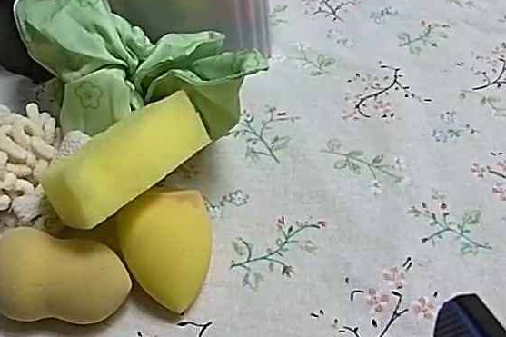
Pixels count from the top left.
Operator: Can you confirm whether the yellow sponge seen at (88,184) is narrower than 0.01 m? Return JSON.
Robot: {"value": false}
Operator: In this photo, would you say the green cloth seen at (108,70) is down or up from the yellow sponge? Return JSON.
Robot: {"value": "up"}
